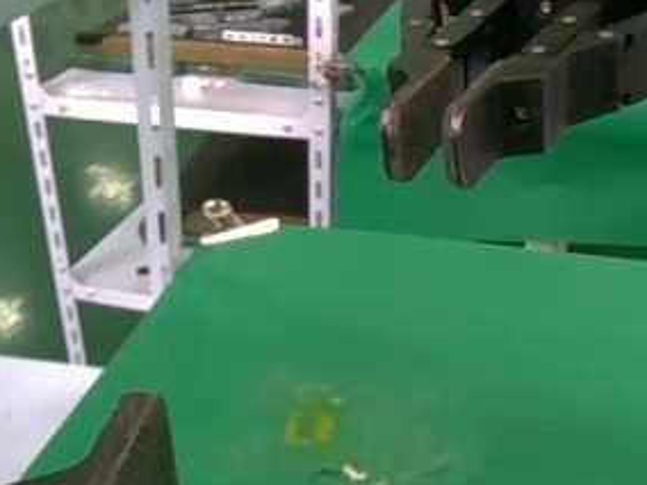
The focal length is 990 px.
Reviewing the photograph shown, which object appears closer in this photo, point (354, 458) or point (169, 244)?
point (354, 458)

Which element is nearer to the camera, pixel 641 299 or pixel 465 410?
pixel 465 410

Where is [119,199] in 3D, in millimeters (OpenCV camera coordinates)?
(-536, -108, 2740)

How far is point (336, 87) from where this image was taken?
142.5cm

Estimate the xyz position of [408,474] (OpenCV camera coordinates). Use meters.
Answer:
(0.053, 0.144, 0.600)

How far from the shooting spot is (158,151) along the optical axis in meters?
0.799

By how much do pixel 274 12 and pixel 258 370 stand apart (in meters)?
1.100

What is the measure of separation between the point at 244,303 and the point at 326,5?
2.452 ft

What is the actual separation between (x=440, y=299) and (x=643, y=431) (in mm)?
207

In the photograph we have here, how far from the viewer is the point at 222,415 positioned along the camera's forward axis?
655mm

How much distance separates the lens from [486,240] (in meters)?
1.410

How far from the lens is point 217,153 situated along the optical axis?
2.934 meters

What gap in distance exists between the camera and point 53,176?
64.05 inches

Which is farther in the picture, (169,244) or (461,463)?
(169,244)

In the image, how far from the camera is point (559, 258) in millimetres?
849

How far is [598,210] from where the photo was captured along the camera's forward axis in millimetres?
1347

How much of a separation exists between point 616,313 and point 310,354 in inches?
9.70

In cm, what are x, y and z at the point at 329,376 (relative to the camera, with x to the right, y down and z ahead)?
(0.5, 9.5, 69.6)

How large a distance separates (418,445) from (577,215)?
0.803m

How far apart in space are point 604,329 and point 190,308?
0.319 metres

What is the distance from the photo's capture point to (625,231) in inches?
53.10
